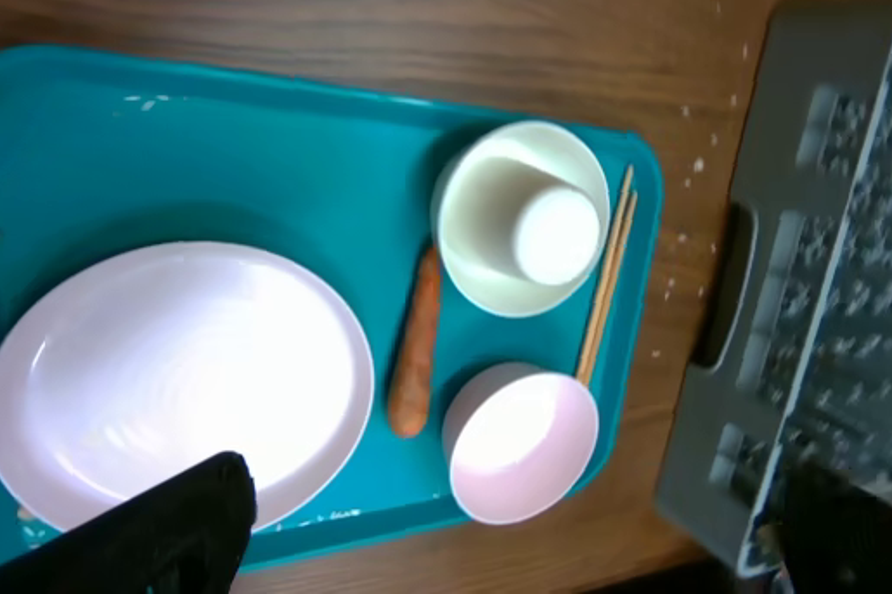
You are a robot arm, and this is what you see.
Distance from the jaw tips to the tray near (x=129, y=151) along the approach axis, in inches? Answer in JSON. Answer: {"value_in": 8}
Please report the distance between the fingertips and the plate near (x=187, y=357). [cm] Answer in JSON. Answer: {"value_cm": 29}
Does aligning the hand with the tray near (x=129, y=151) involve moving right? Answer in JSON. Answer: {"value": false}
